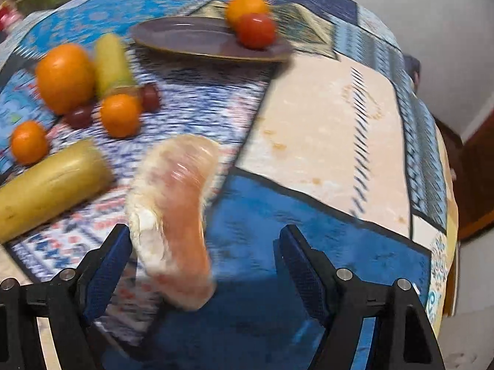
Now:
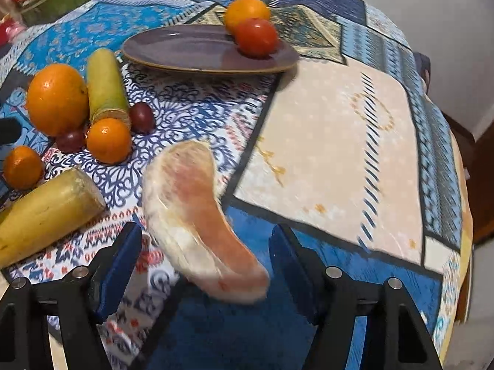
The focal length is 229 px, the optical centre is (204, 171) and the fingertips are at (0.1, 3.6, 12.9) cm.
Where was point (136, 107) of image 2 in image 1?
[145, 87]
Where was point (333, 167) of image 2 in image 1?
[327, 147]
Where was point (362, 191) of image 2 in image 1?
[353, 170]
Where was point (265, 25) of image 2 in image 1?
[264, 20]
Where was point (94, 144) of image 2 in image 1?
[106, 118]
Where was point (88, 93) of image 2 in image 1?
[96, 73]
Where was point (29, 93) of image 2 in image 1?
[37, 72]
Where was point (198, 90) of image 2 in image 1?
[201, 75]
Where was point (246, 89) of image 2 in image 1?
[245, 76]
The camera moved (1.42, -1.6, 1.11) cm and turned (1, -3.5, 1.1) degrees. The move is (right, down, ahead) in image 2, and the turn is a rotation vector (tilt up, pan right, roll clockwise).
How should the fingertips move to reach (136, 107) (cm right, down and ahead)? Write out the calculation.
In image 1: (145, 87)
Lens distortion: small
Corrected for the turn = (145, 87) rotated by (-1, 3.5, -1.1) degrees = (158, 94)
Parallax in x = 158 - 136 = 22 px
Pixels from centre = 158 - 204 = -46 px
Depth = (focal length · move right - pixels from centre · move ahead) / parallax = (229 · 1.42 - (-46) · 1.11) / 22 = (325.18 - (-51.06)) / 22 = 376.24 / 22 = 17.1 cm
Right of the camera ≈ -5.4 cm
Down from the camera ≈ -5.0 cm
Offset = (right, down, depth) - fingertips = (-5.4, -5.0, 17.1) - (0.1, 3.6, 12.9) = (-5.5, -8.6, 4.2) cm
Between the fingers? no
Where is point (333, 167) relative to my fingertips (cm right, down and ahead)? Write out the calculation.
In image 1: (327, 147)
Lens distortion: too large to triangulate
Depth by eye ≈ 15.3 cm
Right of the camera ≈ 9.7 cm
Down from the camera ≈ -0.3 cm
Offset = (right, down, depth) - fingertips = (9.7, -0.3, 15.3) - (0.1, 3.6, 12.9) = (9.6, -3.9, 2.4) cm
Between the fingers? no
